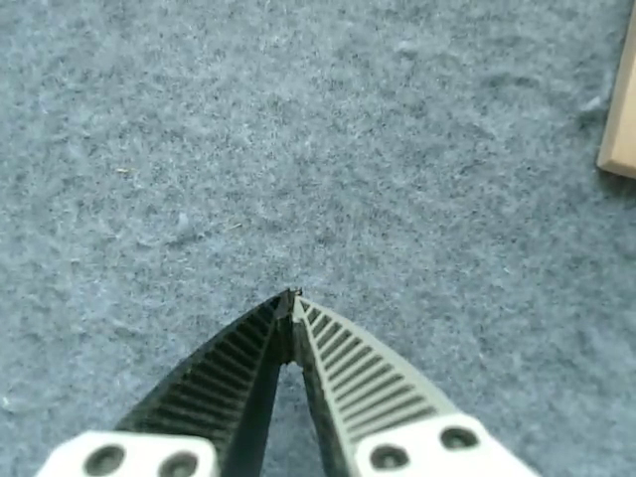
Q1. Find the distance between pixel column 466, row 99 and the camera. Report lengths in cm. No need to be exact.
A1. 14 cm.

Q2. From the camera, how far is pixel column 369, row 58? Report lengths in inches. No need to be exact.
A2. 6 in.

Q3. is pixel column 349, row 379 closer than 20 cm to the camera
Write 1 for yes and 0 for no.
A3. 1

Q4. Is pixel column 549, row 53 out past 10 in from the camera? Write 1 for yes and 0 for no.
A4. 0

